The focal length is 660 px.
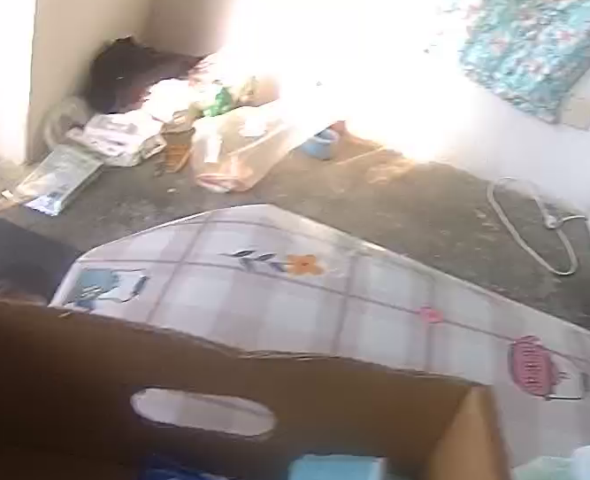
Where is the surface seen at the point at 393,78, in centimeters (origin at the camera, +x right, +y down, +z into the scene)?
(25.7, -45.5, 180.1)

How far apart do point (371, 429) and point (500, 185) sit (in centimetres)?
166.0

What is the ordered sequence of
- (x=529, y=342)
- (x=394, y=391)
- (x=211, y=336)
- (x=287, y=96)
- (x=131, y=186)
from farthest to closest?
1. (x=287, y=96)
2. (x=131, y=186)
3. (x=529, y=342)
4. (x=211, y=336)
5. (x=394, y=391)

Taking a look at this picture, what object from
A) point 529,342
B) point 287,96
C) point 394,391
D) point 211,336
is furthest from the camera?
point 287,96

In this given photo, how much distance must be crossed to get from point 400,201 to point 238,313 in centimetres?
123.6

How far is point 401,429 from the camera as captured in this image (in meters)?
0.344

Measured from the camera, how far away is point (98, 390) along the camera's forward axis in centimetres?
34.4

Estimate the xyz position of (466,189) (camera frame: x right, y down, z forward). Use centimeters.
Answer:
(48.1, -15.0, 183.1)

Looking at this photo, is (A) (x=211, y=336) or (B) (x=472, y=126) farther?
(B) (x=472, y=126)

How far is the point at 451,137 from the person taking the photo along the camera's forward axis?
1.855 m

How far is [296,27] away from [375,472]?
161.9cm

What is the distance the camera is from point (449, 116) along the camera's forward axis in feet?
5.985

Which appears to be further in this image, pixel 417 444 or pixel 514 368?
pixel 514 368

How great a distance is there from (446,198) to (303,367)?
1.494 meters

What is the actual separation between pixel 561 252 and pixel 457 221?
0.975 ft

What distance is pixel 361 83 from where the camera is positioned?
1833 millimetres

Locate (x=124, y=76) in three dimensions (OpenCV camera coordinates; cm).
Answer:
(-46.4, -43.4, 167.7)

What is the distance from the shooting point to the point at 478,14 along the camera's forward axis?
1643 millimetres

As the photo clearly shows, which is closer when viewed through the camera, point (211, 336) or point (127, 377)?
point (127, 377)

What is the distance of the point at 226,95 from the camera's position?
1.672 meters

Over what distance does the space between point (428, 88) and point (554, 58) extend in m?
0.356

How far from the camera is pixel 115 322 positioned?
1.063ft

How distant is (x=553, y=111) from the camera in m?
1.718
